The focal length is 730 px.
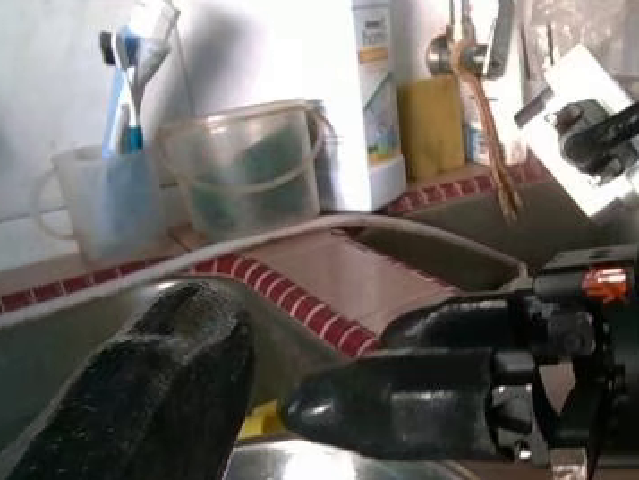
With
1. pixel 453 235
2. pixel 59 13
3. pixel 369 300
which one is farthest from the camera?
pixel 453 235

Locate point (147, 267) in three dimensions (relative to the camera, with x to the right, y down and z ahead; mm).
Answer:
(-125, 21, 554)

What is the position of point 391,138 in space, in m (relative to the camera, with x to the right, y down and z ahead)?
(0.062, -0.086, 0.617)

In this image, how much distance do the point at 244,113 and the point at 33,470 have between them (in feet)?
1.56

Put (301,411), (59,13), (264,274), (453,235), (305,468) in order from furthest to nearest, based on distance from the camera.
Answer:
(453,235) → (59,13) → (264,274) → (305,468) → (301,411)

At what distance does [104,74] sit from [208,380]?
1.799ft

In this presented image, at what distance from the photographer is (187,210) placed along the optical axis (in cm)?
58.0

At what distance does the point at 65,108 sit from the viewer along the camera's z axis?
0.59m

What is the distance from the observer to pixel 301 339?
17.34 inches

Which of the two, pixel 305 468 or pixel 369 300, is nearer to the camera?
pixel 305 468

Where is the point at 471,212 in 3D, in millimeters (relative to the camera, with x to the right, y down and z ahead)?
(143, -26, 666)

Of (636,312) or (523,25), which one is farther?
(523,25)

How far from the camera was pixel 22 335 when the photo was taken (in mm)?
514

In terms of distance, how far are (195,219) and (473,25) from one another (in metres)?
0.33

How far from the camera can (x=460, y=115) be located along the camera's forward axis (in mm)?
734

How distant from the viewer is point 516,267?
2.259ft

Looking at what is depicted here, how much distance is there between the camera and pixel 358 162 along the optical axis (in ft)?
1.95

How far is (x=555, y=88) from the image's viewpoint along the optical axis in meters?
0.16

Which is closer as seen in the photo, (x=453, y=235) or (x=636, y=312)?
(x=636, y=312)

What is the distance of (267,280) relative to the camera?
500 millimetres

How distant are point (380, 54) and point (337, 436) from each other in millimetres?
455

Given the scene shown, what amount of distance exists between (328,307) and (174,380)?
35.9cm
